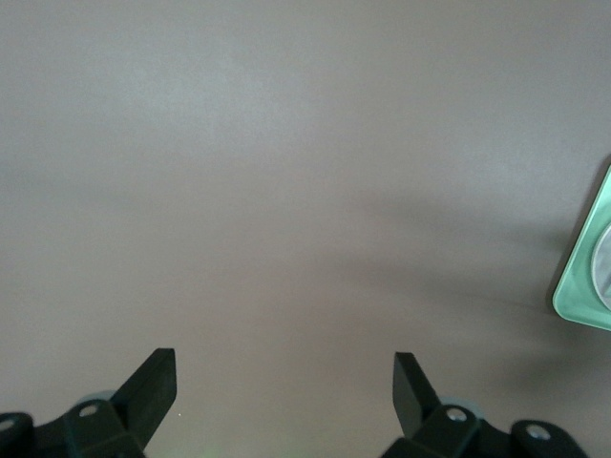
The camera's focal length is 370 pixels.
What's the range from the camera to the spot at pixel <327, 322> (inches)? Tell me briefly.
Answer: Depth: 23.5 in.
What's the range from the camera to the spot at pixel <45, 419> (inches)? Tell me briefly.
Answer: Depth: 26.0 in.
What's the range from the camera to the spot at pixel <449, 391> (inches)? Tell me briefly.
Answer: Depth: 24.3 in.
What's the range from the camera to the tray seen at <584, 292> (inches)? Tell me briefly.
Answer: Depth: 22.1 in.
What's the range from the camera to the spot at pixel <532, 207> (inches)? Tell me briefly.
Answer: Depth: 21.4 in.
